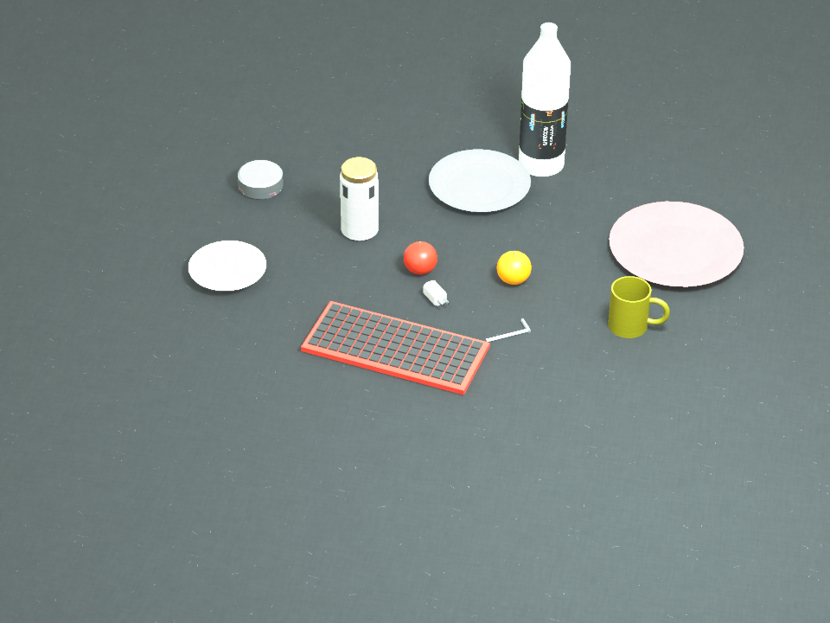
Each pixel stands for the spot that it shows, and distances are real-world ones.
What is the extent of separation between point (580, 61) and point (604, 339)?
85.3cm

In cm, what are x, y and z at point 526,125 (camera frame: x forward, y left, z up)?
(392.1, -21.0, 35.0)

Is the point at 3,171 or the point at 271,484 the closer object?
the point at 271,484

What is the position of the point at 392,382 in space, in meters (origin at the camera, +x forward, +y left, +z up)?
(3.547, 0.038, -0.120)

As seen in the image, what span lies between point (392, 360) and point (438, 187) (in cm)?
49.4

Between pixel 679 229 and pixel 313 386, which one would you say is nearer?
pixel 313 386

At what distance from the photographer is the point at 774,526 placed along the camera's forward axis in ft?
10.830

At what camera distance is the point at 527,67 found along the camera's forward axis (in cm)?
384.1

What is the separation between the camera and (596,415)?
137.33 inches

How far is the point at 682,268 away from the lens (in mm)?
3770

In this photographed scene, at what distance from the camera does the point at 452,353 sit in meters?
3.577

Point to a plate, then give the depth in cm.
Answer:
[479, 180], 396.3 cm

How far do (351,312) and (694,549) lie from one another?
30.41 inches

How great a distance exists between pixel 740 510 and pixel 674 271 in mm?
589

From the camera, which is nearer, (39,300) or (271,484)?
(271,484)

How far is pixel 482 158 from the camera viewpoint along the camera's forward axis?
400.1 centimetres

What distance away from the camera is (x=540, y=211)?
153.50 inches

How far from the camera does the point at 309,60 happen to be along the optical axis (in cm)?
426.8

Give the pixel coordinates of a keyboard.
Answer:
[396,347]
